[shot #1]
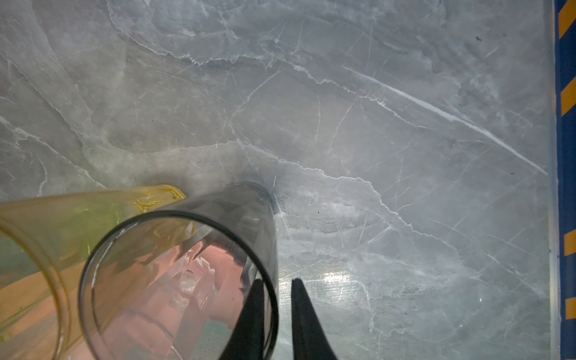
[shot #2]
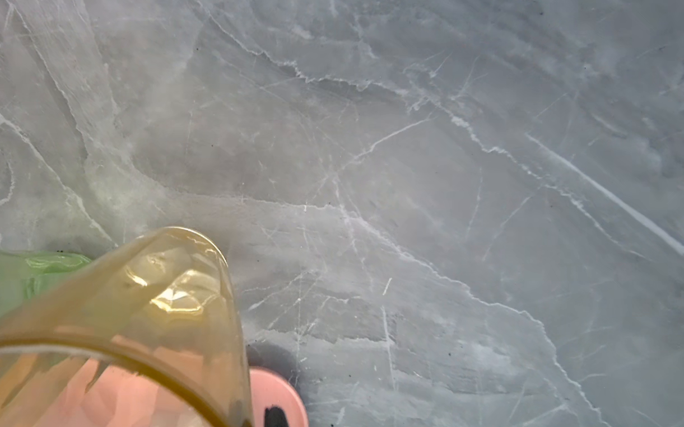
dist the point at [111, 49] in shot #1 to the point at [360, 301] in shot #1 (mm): 368
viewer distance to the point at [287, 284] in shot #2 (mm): 244
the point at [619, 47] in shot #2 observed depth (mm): 290
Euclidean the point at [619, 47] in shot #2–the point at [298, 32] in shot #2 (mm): 209
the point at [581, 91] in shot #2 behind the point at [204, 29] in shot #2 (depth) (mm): 47
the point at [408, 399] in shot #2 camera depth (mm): 258
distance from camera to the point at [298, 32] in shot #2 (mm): 249
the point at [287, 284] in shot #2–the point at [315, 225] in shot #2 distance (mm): 40
